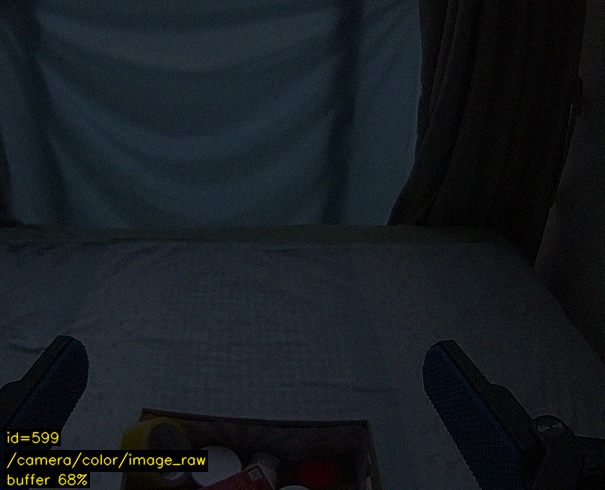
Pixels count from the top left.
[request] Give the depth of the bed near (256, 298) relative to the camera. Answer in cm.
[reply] 80.7 cm
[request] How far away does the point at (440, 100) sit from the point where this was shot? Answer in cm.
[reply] 88.0 cm
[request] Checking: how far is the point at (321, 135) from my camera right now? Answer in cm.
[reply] 112.5 cm
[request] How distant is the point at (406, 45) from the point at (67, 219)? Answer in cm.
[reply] 119.9 cm
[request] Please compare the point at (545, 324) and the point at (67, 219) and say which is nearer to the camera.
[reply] the point at (545, 324)
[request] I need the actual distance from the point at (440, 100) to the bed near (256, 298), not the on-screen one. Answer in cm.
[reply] 62.9 cm
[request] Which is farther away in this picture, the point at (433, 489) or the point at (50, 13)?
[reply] the point at (50, 13)
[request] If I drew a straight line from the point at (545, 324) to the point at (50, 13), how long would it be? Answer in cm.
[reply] 149.0 cm
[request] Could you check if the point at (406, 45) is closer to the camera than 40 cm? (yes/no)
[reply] no
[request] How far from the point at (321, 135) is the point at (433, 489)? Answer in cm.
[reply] 94.1 cm
